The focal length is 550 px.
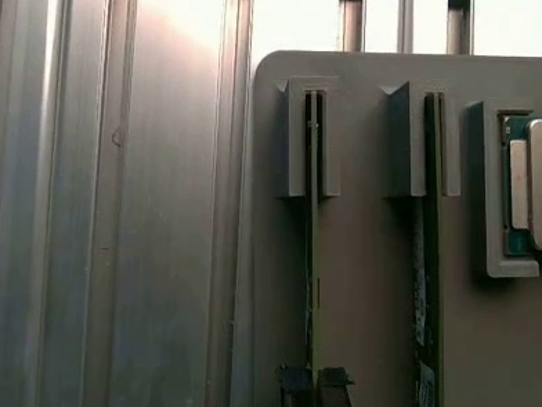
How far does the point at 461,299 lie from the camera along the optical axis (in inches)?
7.16

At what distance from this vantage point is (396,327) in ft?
0.594

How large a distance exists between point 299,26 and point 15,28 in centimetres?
9.7

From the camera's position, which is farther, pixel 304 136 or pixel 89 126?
pixel 89 126

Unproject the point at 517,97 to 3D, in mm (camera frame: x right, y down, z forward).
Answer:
(86, -37, 185)

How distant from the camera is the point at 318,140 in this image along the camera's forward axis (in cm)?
15.9

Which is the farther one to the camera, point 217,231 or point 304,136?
point 217,231

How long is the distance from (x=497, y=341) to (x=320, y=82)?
4.14 inches

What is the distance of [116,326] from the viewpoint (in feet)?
0.606

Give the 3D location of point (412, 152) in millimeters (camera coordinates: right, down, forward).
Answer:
(42, -15, 159)

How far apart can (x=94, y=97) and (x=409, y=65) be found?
0.109 m

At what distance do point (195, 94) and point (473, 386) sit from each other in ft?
0.445

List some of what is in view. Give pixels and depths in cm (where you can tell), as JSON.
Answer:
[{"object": "ram", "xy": [311, 237]}, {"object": "table", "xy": [54, 183], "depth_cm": 18.5}, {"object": "grey holder", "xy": [372, 294], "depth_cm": 18.1}]

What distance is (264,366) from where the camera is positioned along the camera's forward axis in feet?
0.600

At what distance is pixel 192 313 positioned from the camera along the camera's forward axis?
0.611 feet

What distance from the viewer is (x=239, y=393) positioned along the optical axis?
186 millimetres

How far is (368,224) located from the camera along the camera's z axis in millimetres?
181
